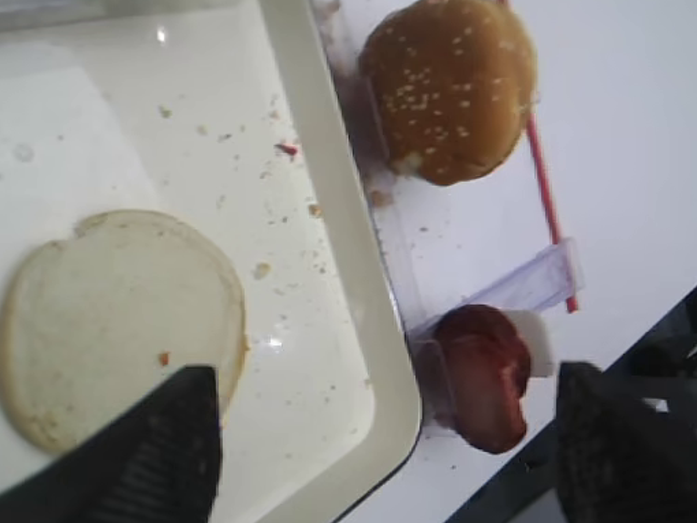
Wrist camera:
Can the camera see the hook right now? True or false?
False.

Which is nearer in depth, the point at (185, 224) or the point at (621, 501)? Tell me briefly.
The point at (621, 501) is nearer.

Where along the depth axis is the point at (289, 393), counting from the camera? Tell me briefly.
Roughly 308 mm from the viewpoint.

